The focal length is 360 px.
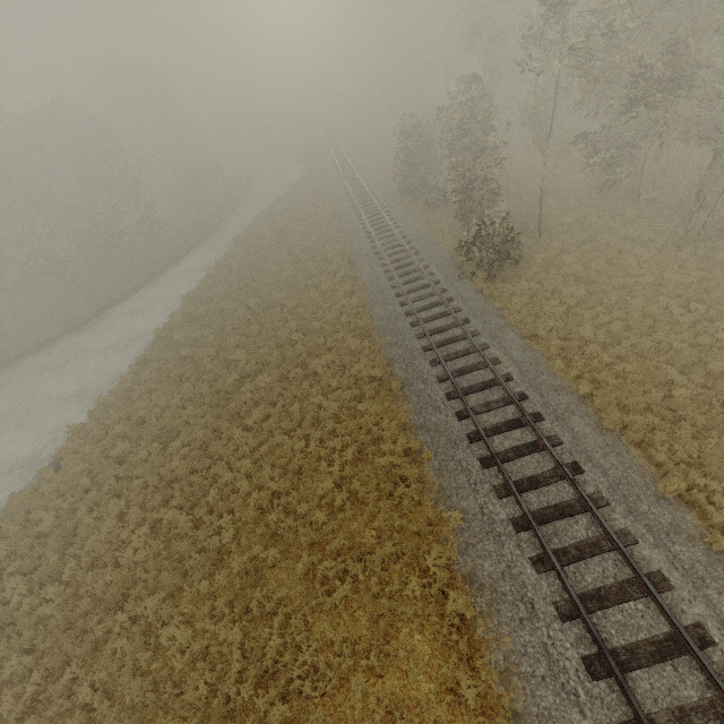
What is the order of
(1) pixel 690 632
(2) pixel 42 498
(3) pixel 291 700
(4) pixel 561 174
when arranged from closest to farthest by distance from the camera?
1. (1) pixel 690 632
2. (3) pixel 291 700
3. (2) pixel 42 498
4. (4) pixel 561 174

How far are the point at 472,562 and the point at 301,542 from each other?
5.19m

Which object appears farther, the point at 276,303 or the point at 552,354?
the point at 276,303

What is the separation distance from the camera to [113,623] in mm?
11016

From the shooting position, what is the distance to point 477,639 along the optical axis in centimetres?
843

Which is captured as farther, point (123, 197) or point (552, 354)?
point (123, 197)

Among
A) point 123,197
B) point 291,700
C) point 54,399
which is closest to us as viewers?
point 291,700

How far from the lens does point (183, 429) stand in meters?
16.5

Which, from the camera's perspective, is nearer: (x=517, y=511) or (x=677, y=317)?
(x=517, y=511)

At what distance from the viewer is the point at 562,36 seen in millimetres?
15367

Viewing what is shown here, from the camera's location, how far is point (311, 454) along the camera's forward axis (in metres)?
14.0

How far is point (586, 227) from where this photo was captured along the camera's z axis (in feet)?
66.7

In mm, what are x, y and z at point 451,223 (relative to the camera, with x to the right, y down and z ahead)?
(6374, -9822, 25656)

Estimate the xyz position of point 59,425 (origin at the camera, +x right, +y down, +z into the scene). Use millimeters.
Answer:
(-17333, 3661, 20734)

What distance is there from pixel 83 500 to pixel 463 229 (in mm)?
25446

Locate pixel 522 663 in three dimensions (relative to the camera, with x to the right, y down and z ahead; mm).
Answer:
(3406, 6415, 7703)

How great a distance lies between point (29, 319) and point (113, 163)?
57.6 feet

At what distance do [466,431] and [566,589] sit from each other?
4946mm

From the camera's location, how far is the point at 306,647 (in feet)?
30.1
